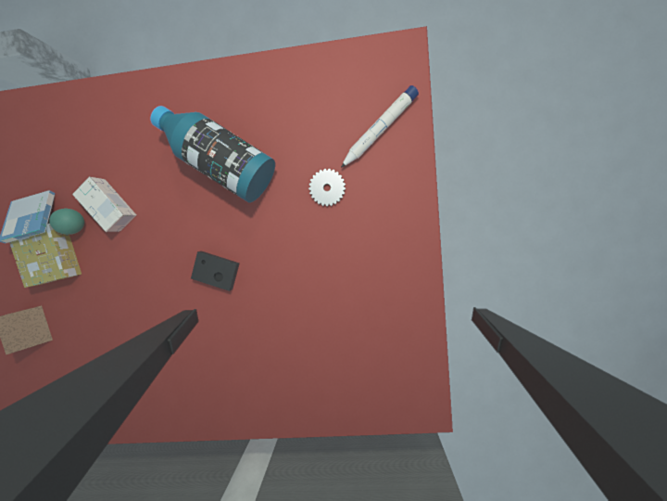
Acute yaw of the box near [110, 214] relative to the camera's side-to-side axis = 49 degrees
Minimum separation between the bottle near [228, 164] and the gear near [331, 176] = 2.1 in
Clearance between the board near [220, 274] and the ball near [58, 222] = 7.3 in
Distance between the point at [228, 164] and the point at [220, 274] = 6.7 in
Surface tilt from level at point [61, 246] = 89 degrees
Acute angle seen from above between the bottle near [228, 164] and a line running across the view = 32 degrees
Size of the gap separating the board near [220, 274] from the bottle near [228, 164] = 3.8 in
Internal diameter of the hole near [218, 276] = 0.6 in
